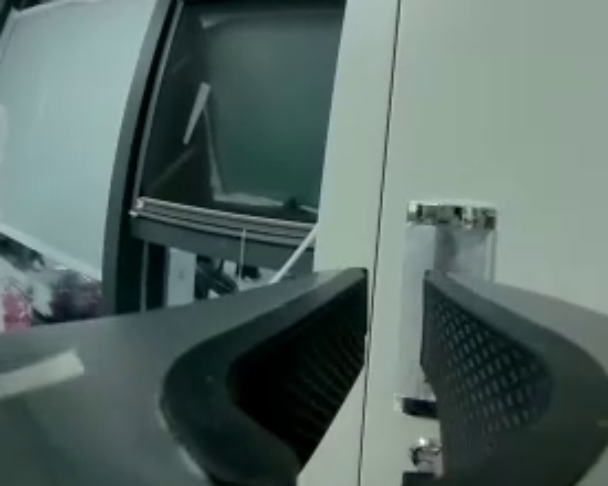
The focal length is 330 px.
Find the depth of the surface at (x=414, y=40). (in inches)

Around 5.6 inches.

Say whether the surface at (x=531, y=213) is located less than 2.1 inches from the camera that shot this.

No.

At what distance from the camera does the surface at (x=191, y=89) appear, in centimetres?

Around 117.5 centimetres.

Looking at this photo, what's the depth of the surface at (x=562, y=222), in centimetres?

Around 12.8 centimetres.

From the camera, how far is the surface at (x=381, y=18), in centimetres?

Around 14.6 centimetres.

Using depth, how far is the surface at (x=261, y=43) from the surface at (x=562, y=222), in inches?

Around 45.7 inches.

